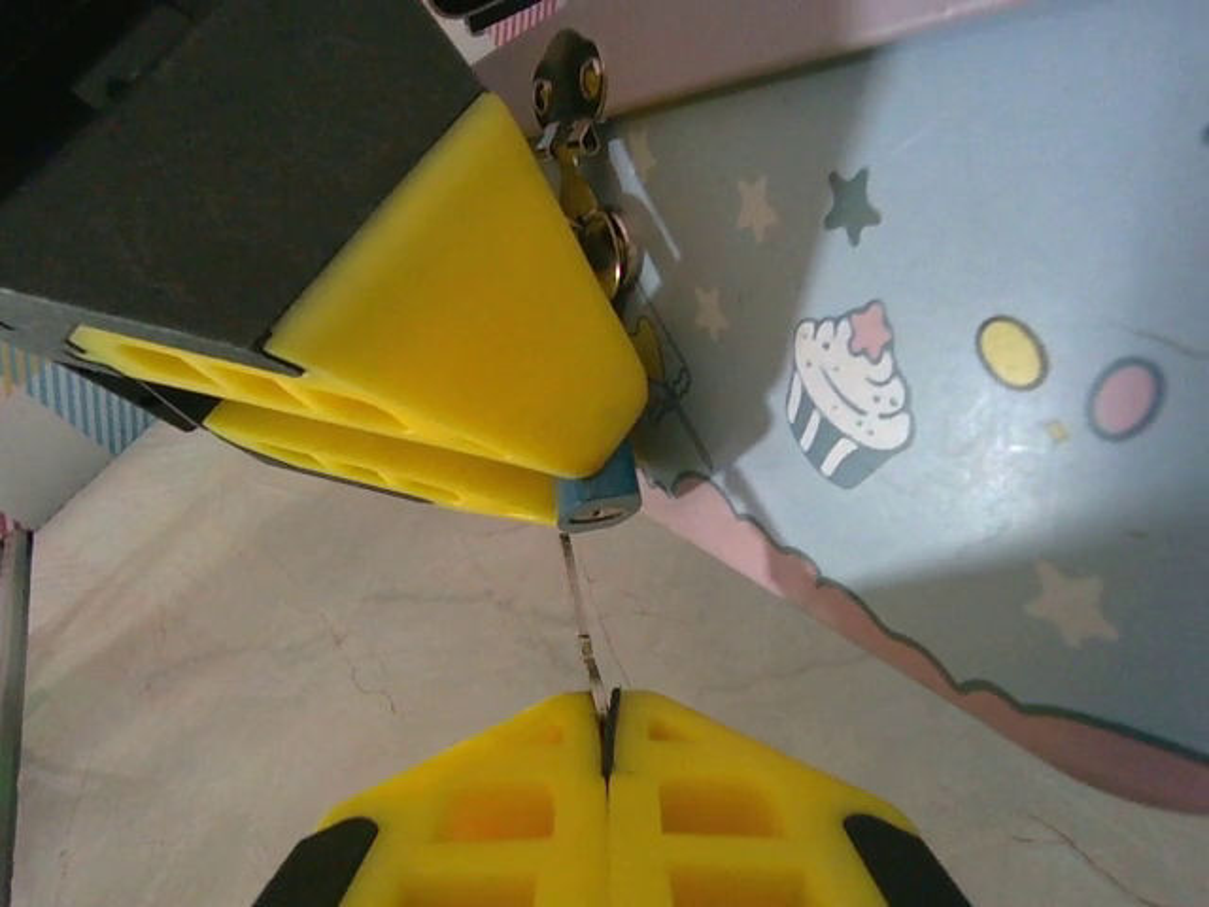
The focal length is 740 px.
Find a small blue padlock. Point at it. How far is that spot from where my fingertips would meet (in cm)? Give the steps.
Where the fingertips would meet: pixel (607, 736), depth ≈ 9.3 cm
Small blue padlock: pixel (605, 496), depth ≈ 9.6 cm
Ahead = object depth - fingertip depth = 9.6 - 9.3 = 0.3 cm
Right of the fingertips ≈ 0.0 cm
Down from the fingertips ≈ -3.0 cm
Distance = sqrt(ahead^2 + right^2 + down^2) = sqrt(0.3^2 + 0.0^2 + (-3.0)^2) = 3.0 cm
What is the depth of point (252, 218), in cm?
6.9
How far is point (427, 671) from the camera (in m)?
0.239
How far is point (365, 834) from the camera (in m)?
0.062
